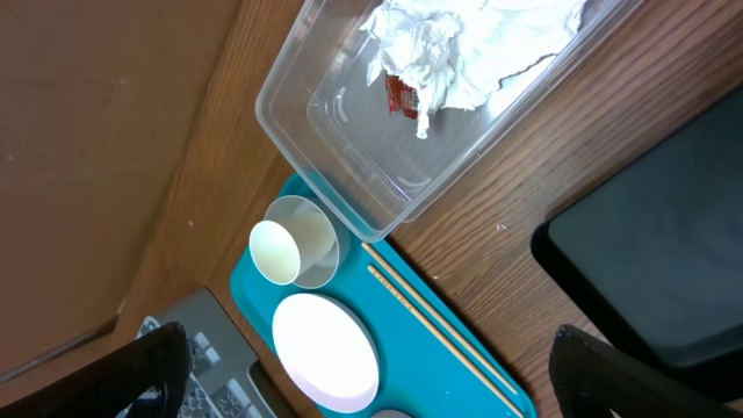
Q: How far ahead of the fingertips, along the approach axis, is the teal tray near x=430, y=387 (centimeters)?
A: 26.5 cm
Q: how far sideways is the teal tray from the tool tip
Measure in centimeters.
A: 7.6 cm to the right
